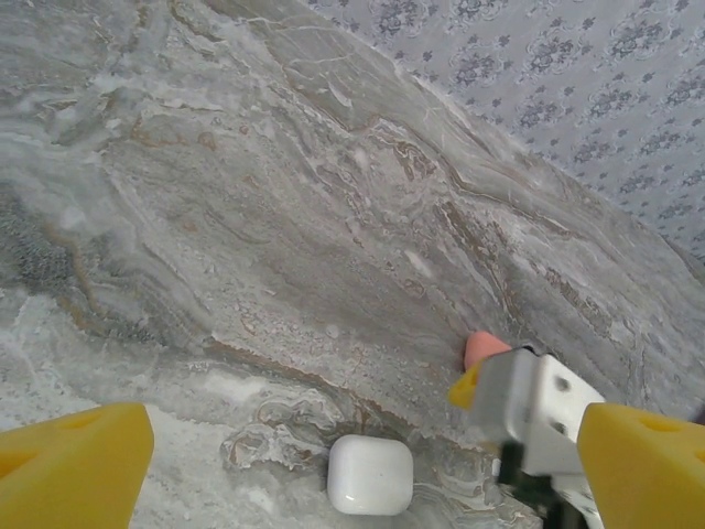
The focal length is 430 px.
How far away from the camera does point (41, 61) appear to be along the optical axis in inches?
10.82

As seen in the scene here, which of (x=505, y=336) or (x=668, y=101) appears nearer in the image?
(x=505, y=336)

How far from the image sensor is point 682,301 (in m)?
0.675

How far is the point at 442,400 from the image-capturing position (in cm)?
34.2

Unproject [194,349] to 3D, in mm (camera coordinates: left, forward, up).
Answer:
(98, 257, -51)

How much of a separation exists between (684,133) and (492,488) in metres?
0.550

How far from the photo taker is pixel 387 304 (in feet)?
1.148

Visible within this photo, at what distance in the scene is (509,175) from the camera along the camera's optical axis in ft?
1.758

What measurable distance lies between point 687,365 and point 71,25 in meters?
0.787

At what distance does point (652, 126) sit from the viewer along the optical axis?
57.6 cm

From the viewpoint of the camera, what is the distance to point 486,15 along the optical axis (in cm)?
46.6

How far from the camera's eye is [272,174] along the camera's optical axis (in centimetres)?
34.0

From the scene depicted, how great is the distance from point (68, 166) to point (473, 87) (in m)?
0.461

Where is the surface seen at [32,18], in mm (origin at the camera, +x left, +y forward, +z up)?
(215, 283, 163)

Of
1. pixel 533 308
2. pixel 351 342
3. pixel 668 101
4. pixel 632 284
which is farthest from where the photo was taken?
pixel 632 284

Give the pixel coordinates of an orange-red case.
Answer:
(484, 348)

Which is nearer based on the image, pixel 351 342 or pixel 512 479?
pixel 512 479

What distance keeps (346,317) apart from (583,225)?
426 mm
